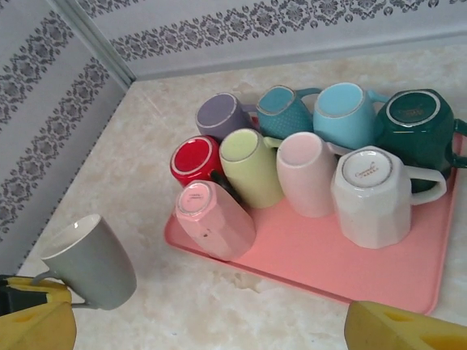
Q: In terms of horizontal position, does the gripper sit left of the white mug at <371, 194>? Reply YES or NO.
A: YES
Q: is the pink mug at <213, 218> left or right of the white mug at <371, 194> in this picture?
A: Left
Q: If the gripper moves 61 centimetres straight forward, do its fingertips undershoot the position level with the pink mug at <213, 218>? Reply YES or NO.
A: NO
